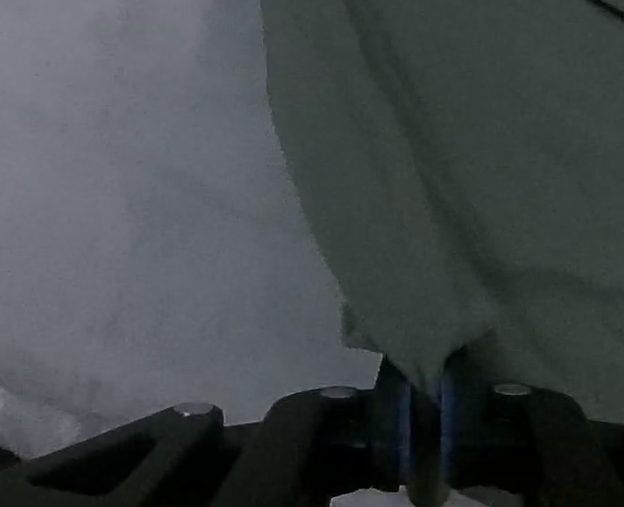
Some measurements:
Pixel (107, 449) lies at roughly 8.6 centimeters from the camera.
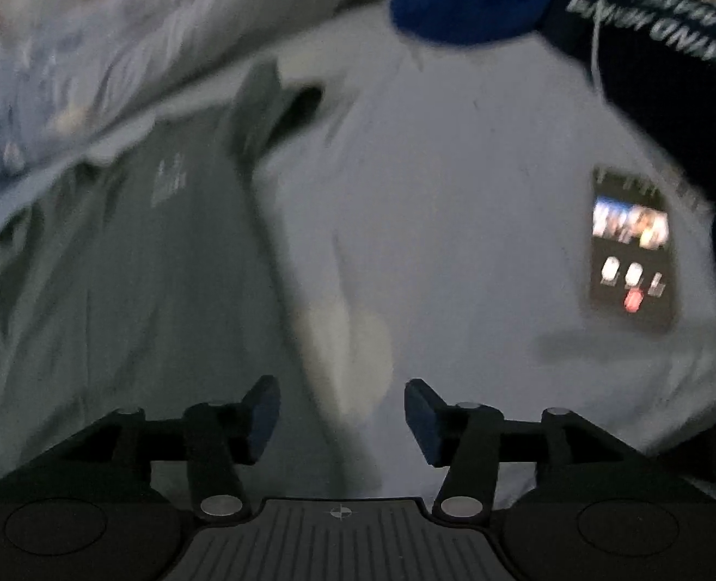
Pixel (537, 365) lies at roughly 28.2 centimeters from the camera.
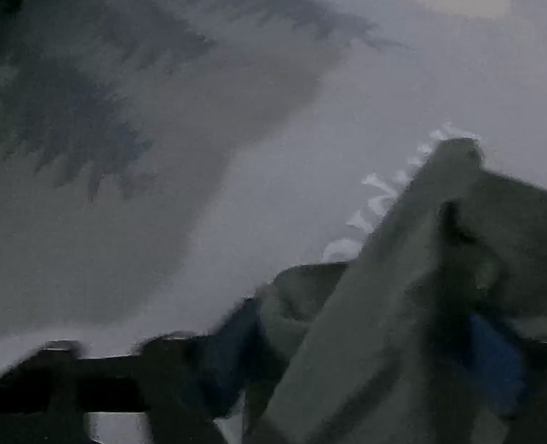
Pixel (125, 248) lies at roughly 20.2 centimeters from the camera.
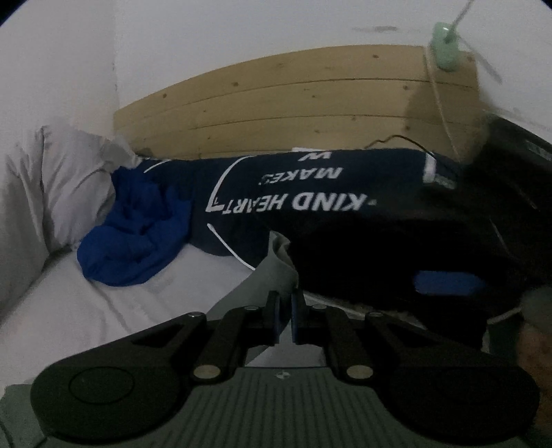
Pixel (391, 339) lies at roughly 7.0 centimeters from the camera.
